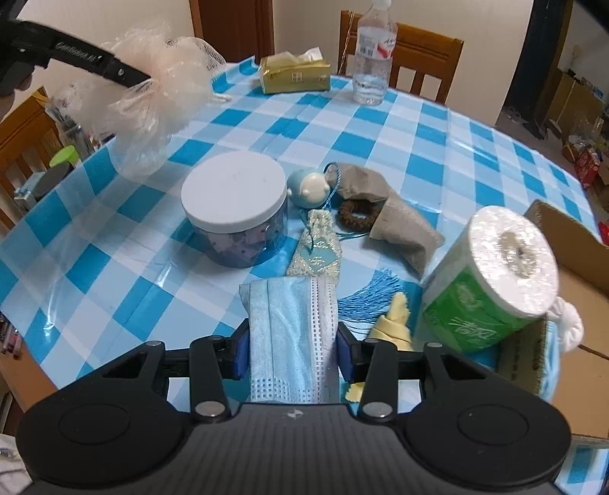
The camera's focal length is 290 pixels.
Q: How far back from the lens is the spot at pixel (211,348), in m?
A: around 0.094 m
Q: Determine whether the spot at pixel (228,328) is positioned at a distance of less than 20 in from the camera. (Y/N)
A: Y
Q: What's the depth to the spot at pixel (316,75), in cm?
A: around 45.6 cm
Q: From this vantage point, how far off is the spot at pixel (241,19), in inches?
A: around 57.9 in
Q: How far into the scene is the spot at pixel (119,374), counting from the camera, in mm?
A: around 76 mm
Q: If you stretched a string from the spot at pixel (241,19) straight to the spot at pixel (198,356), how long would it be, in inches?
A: around 89.8 in
